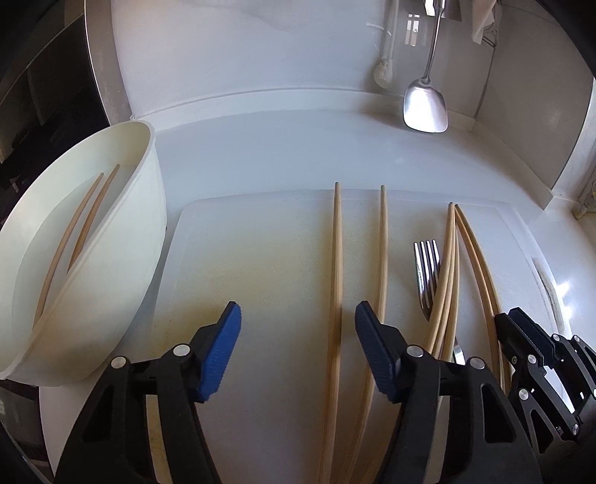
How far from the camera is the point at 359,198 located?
0.186 m

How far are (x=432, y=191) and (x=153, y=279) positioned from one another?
0.905 feet

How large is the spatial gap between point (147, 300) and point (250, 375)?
0.092 m

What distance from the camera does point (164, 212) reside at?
16.0 centimetres

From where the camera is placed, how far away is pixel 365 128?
30.0 centimetres

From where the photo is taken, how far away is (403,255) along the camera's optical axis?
15.1cm

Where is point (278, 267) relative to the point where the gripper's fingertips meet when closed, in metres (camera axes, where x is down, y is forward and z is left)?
(-0.023, 0.015, 0.012)

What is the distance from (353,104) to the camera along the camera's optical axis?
342 millimetres

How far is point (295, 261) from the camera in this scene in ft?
0.487

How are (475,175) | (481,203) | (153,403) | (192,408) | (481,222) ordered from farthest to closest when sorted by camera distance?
1. (475,175)
2. (481,203)
3. (481,222)
4. (153,403)
5. (192,408)

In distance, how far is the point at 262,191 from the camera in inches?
7.93

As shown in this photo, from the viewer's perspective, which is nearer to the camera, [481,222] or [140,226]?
[140,226]

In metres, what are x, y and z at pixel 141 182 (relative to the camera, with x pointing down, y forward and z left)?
(-0.039, 0.109, 0.093)

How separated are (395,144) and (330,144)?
9.8 centimetres

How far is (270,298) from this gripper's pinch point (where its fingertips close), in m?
0.017

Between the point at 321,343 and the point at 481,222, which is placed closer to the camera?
the point at 321,343

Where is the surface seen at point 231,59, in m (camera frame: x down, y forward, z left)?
(-0.306, 0.262, 0.107)

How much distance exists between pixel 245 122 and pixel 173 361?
1.125 ft

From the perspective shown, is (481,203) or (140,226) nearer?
(140,226)

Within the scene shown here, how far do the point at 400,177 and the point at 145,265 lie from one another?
25.1 cm

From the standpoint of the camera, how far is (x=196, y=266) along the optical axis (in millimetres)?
146

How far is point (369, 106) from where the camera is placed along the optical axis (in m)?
0.345

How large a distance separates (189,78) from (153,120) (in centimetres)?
10.1

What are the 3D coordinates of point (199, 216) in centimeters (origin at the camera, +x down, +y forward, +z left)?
(-2.7, 17.4, 8.1)

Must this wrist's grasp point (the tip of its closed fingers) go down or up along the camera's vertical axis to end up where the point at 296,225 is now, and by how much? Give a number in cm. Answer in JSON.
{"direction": "up", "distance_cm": 5.2}

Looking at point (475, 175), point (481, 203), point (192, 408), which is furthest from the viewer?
point (475, 175)

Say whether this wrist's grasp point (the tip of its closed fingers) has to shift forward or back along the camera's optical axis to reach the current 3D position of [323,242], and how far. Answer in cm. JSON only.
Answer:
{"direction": "forward", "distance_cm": 2.7}
